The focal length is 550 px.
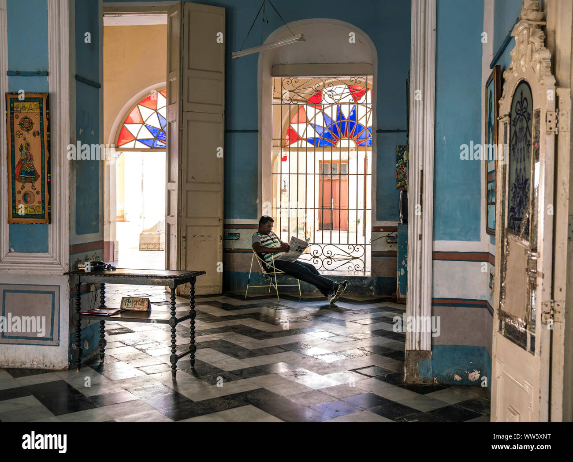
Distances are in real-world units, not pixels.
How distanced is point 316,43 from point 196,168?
115 inches

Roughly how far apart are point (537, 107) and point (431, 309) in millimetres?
2408

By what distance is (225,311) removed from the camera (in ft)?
24.3

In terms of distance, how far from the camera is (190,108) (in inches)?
328

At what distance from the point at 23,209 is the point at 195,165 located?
3.69m

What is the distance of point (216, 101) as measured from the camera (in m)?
8.54

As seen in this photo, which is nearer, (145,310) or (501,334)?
(501,334)

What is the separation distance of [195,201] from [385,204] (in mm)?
2948

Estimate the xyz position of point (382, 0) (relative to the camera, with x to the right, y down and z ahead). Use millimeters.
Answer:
(1488, -3572, 8555)

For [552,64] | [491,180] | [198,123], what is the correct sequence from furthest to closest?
1. [198,123]
2. [491,180]
3. [552,64]

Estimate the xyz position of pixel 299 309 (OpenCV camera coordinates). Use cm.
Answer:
(19, 109, 768)

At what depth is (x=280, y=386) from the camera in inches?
175

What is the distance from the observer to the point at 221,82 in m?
8.56

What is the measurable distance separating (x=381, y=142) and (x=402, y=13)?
2.01 meters

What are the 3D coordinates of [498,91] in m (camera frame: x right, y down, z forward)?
(1.48, -0.98, 3.85)

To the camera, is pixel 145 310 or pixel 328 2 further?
pixel 328 2

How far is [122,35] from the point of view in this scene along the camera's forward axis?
11852mm

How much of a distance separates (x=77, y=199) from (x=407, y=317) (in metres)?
3.16

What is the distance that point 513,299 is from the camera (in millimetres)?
2922

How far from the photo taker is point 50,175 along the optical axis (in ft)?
16.3

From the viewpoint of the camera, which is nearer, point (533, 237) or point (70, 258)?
point (533, 237)

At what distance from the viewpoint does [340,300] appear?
330 inches

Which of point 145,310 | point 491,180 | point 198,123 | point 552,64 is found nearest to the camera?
point 552,64
